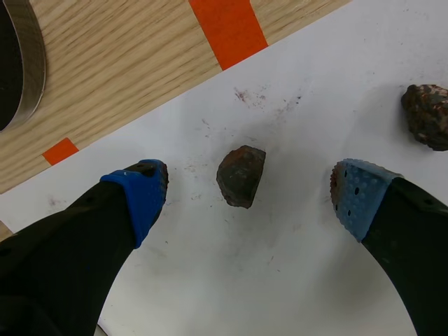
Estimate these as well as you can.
[request] How wide do my fingers need to spread to hold the small rough dark grey-brown stone near (241, 176)? Report lengths in inches.
[reply] It measures about 0.7 inches.
[request] From the image, estimate how long the small rough dark grey-brown stone near (241, 176) really is. Report lengths in inches.
[reply] My estimate is 1.1 inches.
[request] Not the pixel distance, the real one: how far is the reddish-brown knobbly stone near (427, 115) from the small rough dark grey-brown stone near (241, 176)? Report lengths in inches.
[reply] Approximately 2.7 inches.
[request] How far away from the viewer does the reddish-brown knobbly stone near (427, 115) sit? Report lengths in inches.
[reply] I'd say 3.6 inches.
